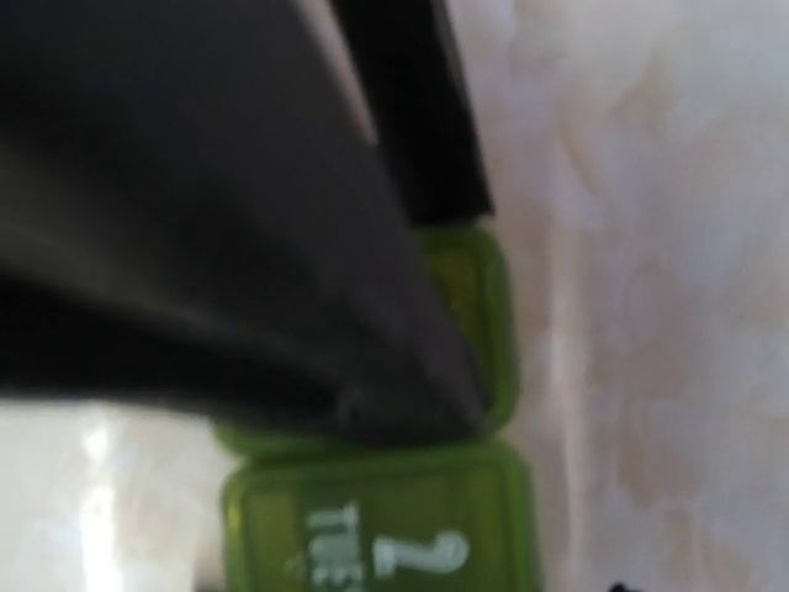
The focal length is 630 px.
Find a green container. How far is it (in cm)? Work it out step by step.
Position in the image: (434, 518)
Opposite edges: (224, 517), (531, 517)
Span in pixels = 531 − 224 = 307 px
Physical span ≈ 4.1 cm
Distance from the camera = focal length × physical span / span in pixels = 630 × 4.1 / 307 = 8.4 cm
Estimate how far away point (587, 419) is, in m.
0.104
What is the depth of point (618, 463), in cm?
10.4
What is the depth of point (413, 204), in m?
0.085
